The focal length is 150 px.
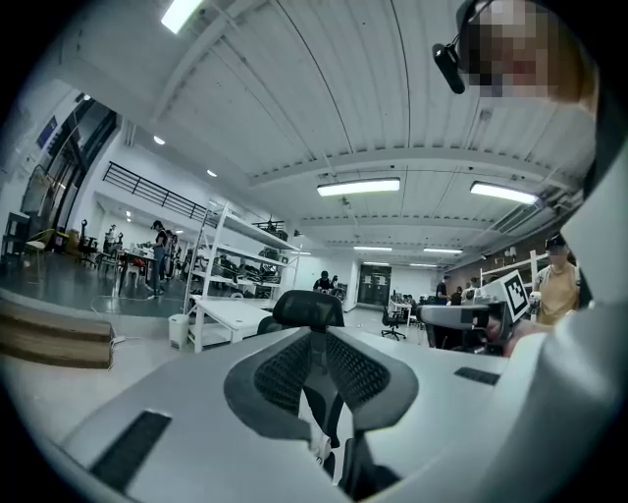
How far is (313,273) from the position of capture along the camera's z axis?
4.842 m

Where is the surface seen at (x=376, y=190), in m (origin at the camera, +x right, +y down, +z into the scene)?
(0.830, -0.877, 1.897)

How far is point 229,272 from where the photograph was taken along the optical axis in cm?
190.0

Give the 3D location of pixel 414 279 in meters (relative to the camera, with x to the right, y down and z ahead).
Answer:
(3.494, 0.946, 4.709)

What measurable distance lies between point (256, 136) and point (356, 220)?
2.773 m

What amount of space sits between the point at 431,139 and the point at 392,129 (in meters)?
0.493

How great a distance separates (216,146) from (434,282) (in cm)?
694.1

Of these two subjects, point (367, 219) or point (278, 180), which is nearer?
point (278, 180)

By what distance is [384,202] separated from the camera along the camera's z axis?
9.045 feet

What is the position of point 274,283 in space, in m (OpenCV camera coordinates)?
(-0.830, 0.597, 2.819)

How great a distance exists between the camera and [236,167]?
229.2 cm

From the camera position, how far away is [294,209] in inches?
146.57

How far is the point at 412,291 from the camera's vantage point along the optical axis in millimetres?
4681

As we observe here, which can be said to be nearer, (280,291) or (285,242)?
(285,242)

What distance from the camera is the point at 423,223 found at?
2.924m

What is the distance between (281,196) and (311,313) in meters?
3.054

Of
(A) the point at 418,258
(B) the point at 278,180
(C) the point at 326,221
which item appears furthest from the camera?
(A) the point at 418,258

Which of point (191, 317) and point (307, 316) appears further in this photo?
point (191, 317)

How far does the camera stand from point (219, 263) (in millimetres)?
1811

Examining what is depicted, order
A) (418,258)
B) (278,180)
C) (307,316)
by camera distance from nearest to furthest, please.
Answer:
(307,316), (278,180), (418,258)

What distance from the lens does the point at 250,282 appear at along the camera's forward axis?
2.162 meters

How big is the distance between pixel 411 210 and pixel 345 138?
2.144 m

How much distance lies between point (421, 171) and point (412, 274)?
4038 millimetres
